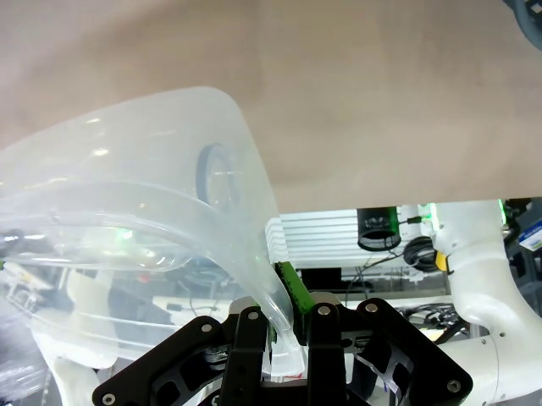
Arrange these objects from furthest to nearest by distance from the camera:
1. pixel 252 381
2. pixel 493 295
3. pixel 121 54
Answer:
pixel 493 295 → pixel 121 54 → pixel 252 381

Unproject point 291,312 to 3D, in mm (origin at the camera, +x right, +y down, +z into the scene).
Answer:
(9, 44, 126)

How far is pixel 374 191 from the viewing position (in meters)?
0.343

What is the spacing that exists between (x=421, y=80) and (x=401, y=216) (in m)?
0.371

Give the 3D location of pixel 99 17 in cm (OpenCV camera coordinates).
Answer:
(-14.1, -15.7, 18.9)

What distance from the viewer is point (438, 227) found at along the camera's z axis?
0.478 meters

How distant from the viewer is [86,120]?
28.5 cm

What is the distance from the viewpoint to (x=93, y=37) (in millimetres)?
205

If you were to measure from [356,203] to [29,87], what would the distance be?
412mm

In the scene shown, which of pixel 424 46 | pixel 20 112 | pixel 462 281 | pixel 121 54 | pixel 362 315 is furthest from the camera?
pixel 462 281

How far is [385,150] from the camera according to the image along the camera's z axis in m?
0.287

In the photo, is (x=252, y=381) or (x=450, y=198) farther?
(x=450, y=198)

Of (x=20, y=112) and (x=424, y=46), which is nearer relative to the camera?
(x=424, y=46)

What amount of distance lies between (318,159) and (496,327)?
362mm

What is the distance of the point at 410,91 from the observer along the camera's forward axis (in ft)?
0.746

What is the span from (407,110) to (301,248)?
1.867 ft

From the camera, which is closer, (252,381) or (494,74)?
(252,381)

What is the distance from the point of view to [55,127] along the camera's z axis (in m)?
0.297

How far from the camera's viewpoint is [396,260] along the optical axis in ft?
2.513

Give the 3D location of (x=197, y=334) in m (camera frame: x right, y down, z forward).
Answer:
(-0.028, 0.047, 0.106)

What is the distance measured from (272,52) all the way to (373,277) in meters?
0.771

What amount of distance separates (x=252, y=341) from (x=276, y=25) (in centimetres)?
20.4

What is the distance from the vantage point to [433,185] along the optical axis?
0.320m
